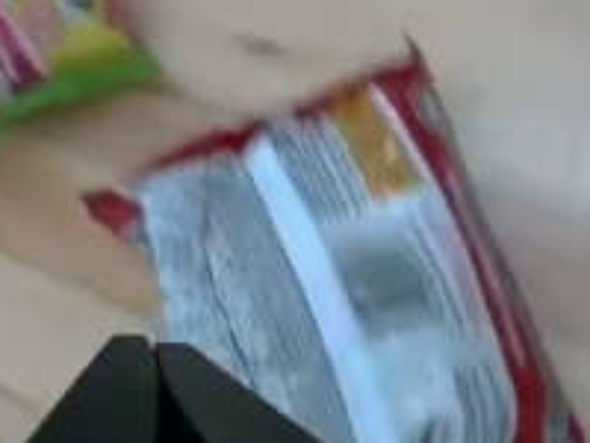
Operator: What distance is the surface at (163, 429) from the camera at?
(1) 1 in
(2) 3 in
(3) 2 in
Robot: (2) 3 in
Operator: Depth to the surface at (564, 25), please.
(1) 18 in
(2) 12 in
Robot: (2) 12 in
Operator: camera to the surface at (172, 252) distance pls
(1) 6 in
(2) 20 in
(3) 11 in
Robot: (3) 11 in
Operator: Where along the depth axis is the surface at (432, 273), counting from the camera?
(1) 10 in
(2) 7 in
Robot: (1) 10 in
